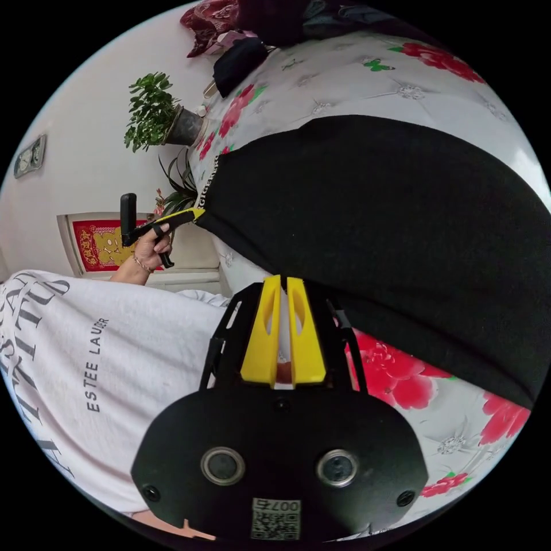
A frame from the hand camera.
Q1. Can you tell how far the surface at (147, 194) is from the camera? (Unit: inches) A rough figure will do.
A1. Approx. 38 in

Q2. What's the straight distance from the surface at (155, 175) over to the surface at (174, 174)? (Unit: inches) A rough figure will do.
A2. Approx. 7 in

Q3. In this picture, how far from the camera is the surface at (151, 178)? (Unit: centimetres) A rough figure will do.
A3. Approx. 89 cm

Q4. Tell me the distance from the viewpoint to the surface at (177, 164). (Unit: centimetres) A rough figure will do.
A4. Approx. 91 cm

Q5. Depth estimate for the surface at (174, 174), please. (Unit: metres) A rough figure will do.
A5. Approx. 0.95 m

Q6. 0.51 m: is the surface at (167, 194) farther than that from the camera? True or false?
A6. True

